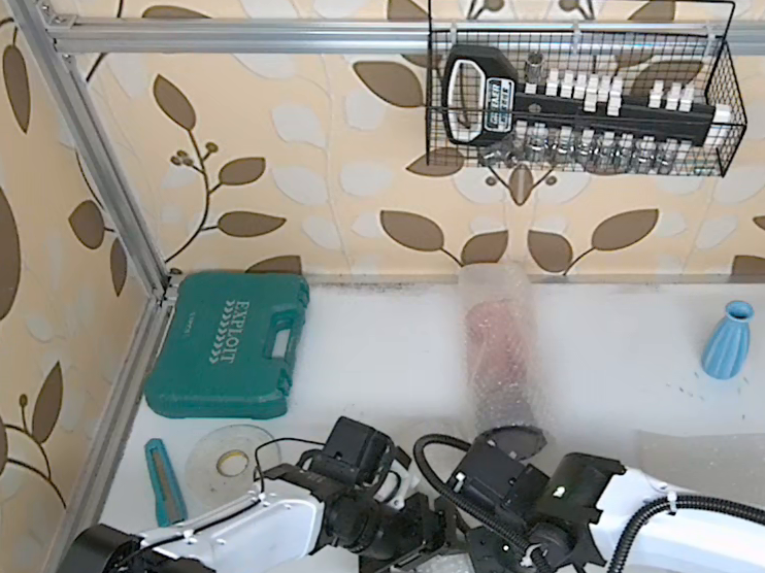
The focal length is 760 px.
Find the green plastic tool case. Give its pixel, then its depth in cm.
(228, 344), 108.3 cm
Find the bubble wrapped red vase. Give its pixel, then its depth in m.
(500, 310), 1.059 m
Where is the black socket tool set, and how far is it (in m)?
(563, 116), 0.862 m
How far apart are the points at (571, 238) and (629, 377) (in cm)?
25.0
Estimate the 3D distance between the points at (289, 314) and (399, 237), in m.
0.214
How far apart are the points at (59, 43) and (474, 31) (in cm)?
51.3
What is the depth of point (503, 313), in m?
1.055
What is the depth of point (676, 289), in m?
1.231
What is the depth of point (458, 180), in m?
1.115
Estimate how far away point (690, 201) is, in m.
1.142
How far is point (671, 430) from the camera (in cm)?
107.2
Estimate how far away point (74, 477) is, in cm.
105.6
